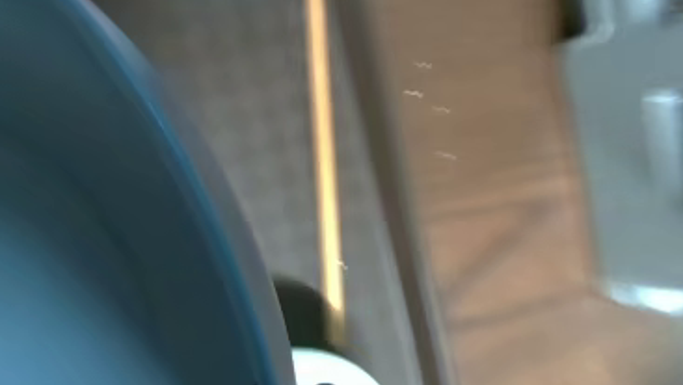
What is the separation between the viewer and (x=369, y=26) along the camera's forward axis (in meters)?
0.322

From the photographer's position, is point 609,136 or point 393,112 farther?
point 609,136

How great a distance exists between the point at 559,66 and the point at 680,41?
7.5 cm

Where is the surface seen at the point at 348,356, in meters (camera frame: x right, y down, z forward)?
(0.003, 0.089, 0.328)

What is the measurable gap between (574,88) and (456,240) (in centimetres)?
11.6

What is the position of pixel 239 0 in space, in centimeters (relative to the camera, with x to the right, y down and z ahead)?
(-5.0, -9.4, 29.3)

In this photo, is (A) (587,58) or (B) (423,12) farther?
(A) (587,58)

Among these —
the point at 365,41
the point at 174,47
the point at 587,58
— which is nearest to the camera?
the point at 174,47

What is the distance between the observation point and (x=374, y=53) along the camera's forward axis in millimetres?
325

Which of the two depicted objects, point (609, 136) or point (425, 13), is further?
point (609, 136)

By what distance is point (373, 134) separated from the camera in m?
0.327

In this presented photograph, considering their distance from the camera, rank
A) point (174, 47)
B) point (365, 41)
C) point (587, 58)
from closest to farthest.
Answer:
point (174, 47) → point (365, 41) → point (587, 58)

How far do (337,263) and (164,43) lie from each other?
141 mm

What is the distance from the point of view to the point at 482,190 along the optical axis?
0.360m

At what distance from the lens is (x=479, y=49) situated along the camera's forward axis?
35.2 cm

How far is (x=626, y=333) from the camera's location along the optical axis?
410 mm

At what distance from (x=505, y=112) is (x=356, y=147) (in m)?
0.098

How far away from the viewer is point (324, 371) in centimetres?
28.2

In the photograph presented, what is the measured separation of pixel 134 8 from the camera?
10.77 inches

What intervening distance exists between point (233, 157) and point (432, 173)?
4.56 inches

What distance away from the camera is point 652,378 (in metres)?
0.421

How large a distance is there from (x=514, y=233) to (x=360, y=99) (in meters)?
0.128

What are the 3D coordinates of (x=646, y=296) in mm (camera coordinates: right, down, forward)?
(182, 63, 377)
